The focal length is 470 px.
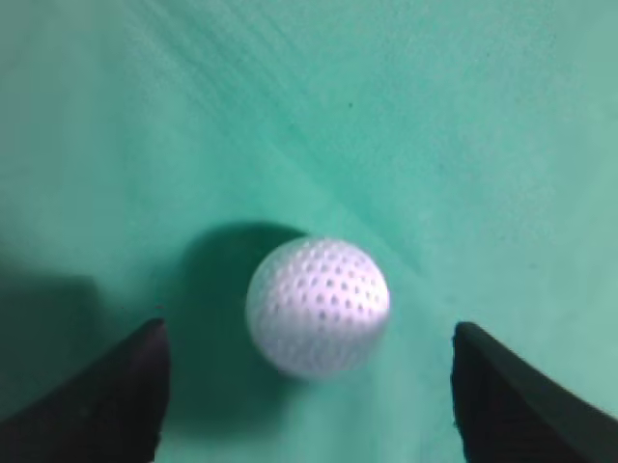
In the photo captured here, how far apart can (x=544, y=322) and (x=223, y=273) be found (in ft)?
0.379

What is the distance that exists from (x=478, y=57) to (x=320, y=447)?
15.0 cm

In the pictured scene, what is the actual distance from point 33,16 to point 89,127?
0.044m

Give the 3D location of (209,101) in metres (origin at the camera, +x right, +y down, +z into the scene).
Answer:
(-0.036, -0.040, 0.169)

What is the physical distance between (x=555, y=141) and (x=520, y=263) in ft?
0.143

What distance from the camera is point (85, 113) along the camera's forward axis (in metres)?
0.172

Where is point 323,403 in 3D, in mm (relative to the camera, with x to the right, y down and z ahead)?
(5, 70, 176)

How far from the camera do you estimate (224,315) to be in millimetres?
175

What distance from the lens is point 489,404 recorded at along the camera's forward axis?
0.308 ft

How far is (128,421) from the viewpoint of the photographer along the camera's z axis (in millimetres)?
91

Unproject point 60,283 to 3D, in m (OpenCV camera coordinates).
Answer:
(-0.094, 0.026, 0.179)

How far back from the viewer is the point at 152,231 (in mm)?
175

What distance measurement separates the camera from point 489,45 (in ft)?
0.528

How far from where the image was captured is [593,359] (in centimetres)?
16.8

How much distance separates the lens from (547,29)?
6.26 inches

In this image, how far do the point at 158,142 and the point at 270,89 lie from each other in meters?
0.045

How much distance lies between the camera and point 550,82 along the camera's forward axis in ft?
0.527

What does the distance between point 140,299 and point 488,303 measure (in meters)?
0.126
